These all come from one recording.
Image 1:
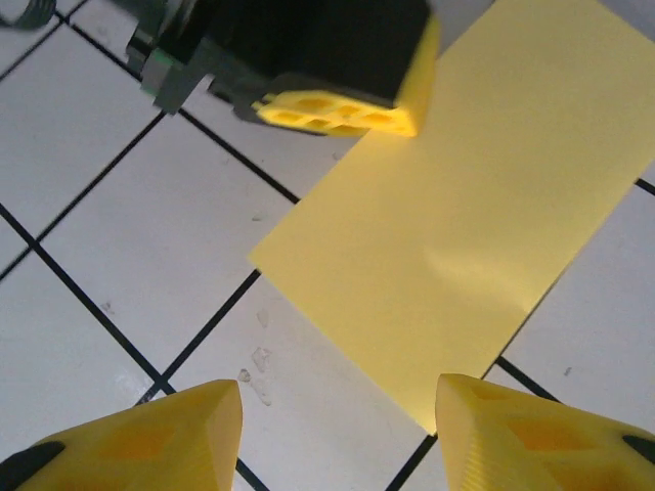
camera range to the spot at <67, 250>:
20 centimeters.
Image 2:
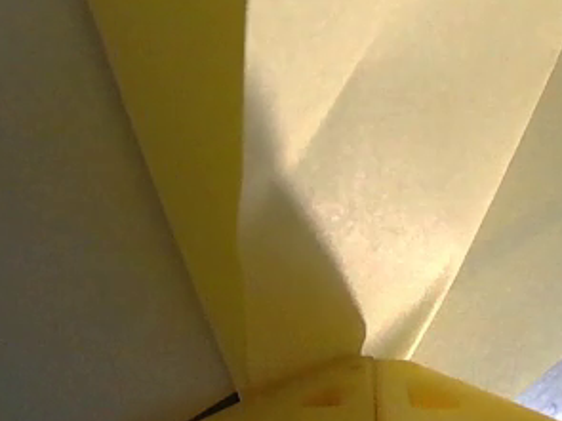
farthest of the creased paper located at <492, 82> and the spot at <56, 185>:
The creased paper located at <492, 82>.
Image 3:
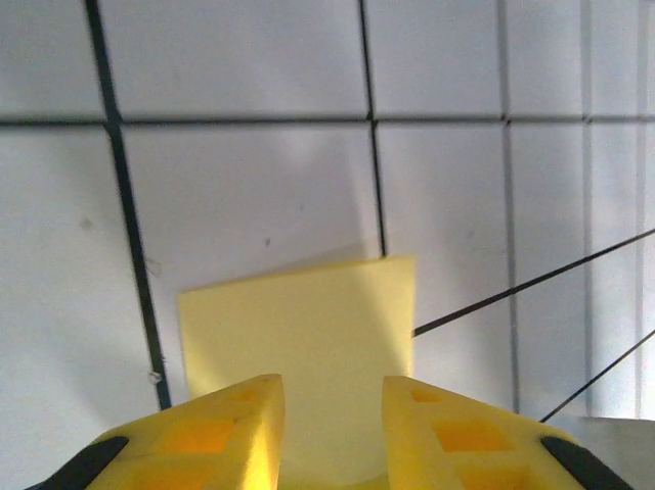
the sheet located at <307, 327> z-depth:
16 centimeters.
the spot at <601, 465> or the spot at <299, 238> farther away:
The spot at <299, 238>.
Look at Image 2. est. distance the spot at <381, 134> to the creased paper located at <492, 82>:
2 centimeters.
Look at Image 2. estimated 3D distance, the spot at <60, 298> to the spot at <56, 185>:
1 centimeter.
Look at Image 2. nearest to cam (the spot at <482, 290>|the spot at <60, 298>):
The spot at <60, 298>.
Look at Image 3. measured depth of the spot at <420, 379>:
20 centimeters.
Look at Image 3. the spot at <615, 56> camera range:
30 centimeters.
